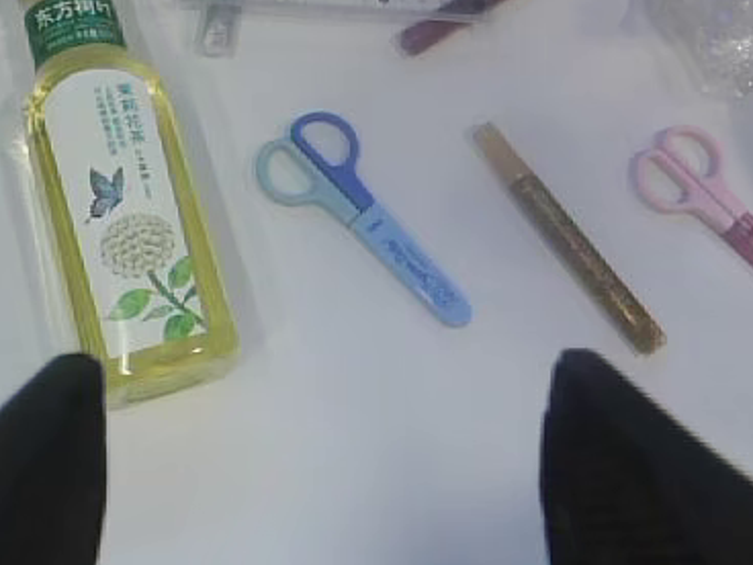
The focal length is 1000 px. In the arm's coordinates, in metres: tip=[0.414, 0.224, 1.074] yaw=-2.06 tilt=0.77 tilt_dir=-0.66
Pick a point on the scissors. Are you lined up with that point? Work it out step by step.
Scissors: at (704, 199)
Where the gripper would land, going straight down: (187, 530)
Offset right in the picture ≈ 0.244 m
Offset up in the picture ≈ 0.155 m
Picture right, in the arm's axes = (cos(yaw), sin(yaw)) = (cos(-2.06), sin(-2.06)) = (-0.470, -0.883)
Picture up, in the arm's axes = (-sin(yaw), cos(yaw)) = (0.883, -0.470)
Move = offset right · picture right + offset up · picture up = 0.244 · (-0.470, -0.883) + 0.155 · (0.883, -0.470) = (0.022, -0.288) m
Goal = tip + move = (0.414, 0.224) + (0.022, -0.288) = (0.436, -0.064) m
Distance to move = √(0.022² + (-0.288)²) = 0.289 m
Lined up (within 0.02 m)? 0.289 ≥ 0.02, so no
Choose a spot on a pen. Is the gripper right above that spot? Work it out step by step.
Pen: at (573, 246)
Where the gripper would land, going straight down: (187, 530)
Offset right in the picture ≈ 0.171 m
Offset up in the picture ≈ 0.125 m
Picture right, in the arm's axes = (cos(yaw), sin(yaw)) = (cos(-2.06), sin(-2.06)) = (-0.470, -0.883)
Picture up, in the arm's axes = (-sin(yaw), cos(yaw)) = (0.883, -0.470)
Move = offset right · picture right + offset up · picture up = 0.171 · (-0.470, -0.883) + 0.125 · (0.883, -0.470) = (0.030, -0.210) m
Goal = tip + move = (0.414, 0.224) + (0.030, -0.210) = (0.444, 0.014) m
Distance to move = √(0.030² + (-0.210)²) = 0.212 m
Lined up (within 0.02 m)? 0.212 ≥ 0.02, so no
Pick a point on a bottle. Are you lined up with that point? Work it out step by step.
Bottle: at (150, 308)
Where the gripper would land, going straight down: (187, 530)
Offset right in the picture ≈ -0.021 m
Offset up in the picture ≈ 0.075 m
Picture right, in the arm's axes = (cos(yaw), sin(yaw)) = (cos(-2.06), sin(-2.06)) = (-0.470, -0.883)
Picture up, in the arm's axes = (-sin(yaw), cos(yaw)) = (0.883, -0.470)
Move = offset right · picture right + offset up · picture up = -0.021 · (-0.470, -0.883) + 0.075 · (0.883, -0.470) = (0.076, -0.017) m
Goal = tip + move = (0.414, 0.224) + (0.076, -0.017) = (0.490, 0.207) m
Distance to move = √(0.076² + (-0.017)²) = 0.078 m
Lined up (within 0.02 m)? 0.078 ≥ 0.02, so no
